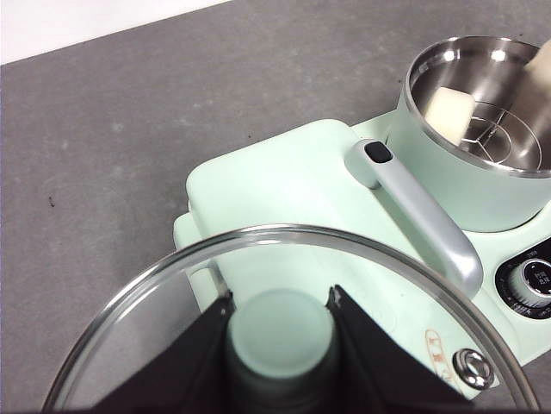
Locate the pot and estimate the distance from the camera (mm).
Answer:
(464, 185), 300 mm

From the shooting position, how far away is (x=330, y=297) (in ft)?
0.36

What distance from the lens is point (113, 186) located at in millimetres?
441

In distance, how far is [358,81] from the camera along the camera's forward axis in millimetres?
536

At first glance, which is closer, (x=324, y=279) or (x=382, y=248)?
(x=382, y=248)

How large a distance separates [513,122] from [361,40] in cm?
28.7

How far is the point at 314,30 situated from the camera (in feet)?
1.97

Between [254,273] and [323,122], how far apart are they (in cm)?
20.3

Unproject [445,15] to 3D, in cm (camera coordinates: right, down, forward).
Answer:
(25.8, -30.2, 62.0)

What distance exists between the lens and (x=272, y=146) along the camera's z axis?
1.166 feet

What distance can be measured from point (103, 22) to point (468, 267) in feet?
1.95

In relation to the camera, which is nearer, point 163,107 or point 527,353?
point 527,353

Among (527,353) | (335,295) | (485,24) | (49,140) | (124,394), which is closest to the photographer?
(124,394)

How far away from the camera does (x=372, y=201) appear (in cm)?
31.7

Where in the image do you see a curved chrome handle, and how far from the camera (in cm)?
(423, 212), 27.1 cm

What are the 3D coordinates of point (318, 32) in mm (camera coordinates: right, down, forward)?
(56, -267, 599)

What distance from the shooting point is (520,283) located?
0.30 metres

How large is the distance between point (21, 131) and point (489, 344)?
54.7cm

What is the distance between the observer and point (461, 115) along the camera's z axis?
1.062ft
